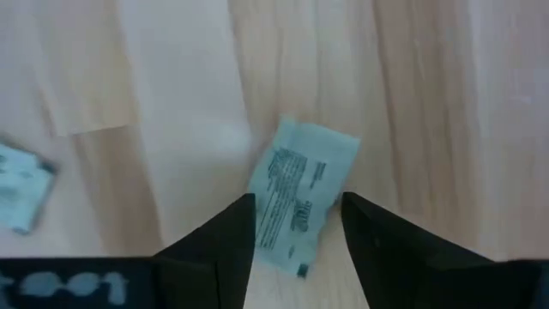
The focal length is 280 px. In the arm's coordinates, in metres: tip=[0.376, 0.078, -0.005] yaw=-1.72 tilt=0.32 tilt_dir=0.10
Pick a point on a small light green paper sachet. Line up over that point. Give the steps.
Small light green paper sachet: at (299, 202)
Spot straight below the gripper: (302, 205)
Gap right in the image ~ 0.000 m
Gap up in the image ~ 0.002 m
Image right, in the arm's axes = (cos(yaw), sin(yaw)) = (cos(-1.72), sin(-1.72)) = (-0.149, -0.989)
Image up, in the arm's axes = (-sin(yaw), cos(yaw)) = (0.989, -0.149)
Move = gap right * image right + gap up * image up = 0.000 * (-0.149, -0.989) + 0.002 * (0.989, -0.149) = (0.002, 0.000) m
Goal = tip + move = (0.376, 0.078) + (0.002, 0.000) = (0.378, 0.078) m
Length of the move = sqrt(0.002**2 + 0.000**2) = 0.002 m
Lined up before moving (within 0.02 m)? 0.002 < 0.02, so yes
